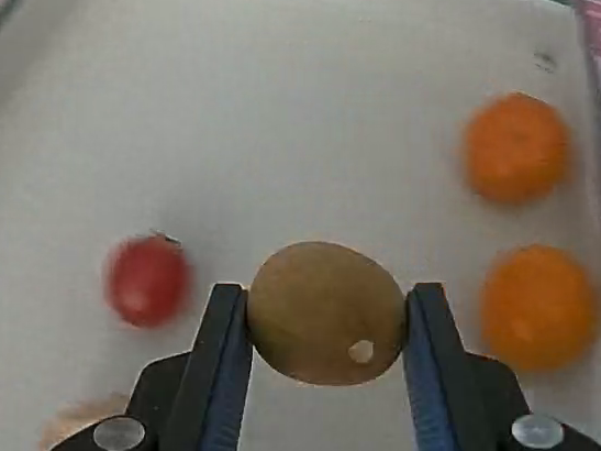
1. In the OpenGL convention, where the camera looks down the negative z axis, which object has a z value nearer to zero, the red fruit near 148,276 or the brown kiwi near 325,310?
The brown kiwi
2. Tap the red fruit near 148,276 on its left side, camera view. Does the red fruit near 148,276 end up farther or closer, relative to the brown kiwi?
Closer
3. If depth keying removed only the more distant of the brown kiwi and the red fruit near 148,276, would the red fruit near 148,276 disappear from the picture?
Yes
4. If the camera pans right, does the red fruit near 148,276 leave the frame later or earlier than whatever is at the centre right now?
Earlier
